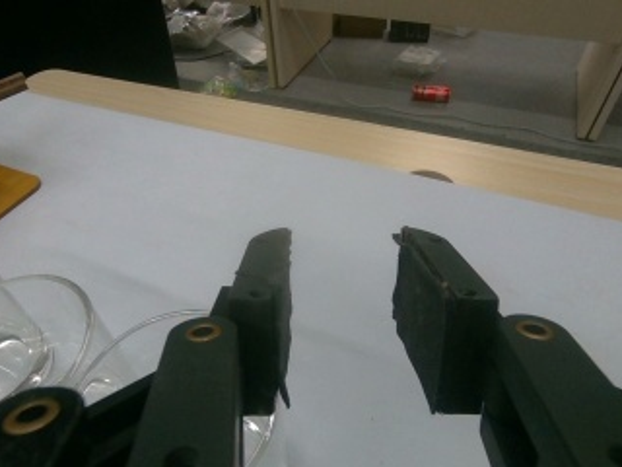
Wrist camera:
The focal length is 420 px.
Query: which is deeper the spot at (x=294, y=35) or the spot at (x=35, y=331)
Result: the spot at (x=294, y=35)
Query: Would you say the spot at (x=24, y=197) sits under 700 mm away from the camera?
Result: yes
Query: What distance is the spot at (x=549, y=372) from the camera at? No need to be exact.
Result: roughly 59 mm
Query: If you stretched a string from the spot at (x=549, y=372) straight to the spot at (x=35, y=331), how long would it be? No need to be exact.
Result: roughly 222 mm
